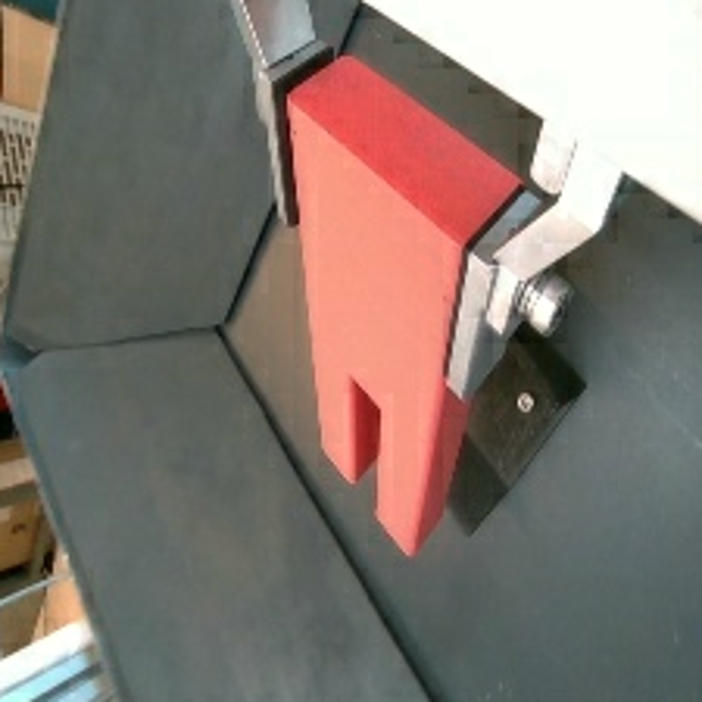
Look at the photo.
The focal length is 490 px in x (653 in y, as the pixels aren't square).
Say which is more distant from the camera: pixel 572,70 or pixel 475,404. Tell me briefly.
pixel 475,404
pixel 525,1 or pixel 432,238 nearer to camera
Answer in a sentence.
The closer one is pixel 525,1.
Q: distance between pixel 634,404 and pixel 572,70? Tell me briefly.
Estimated: 11.1 inches.
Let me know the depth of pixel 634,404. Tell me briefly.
Roughly 12.0 inches.
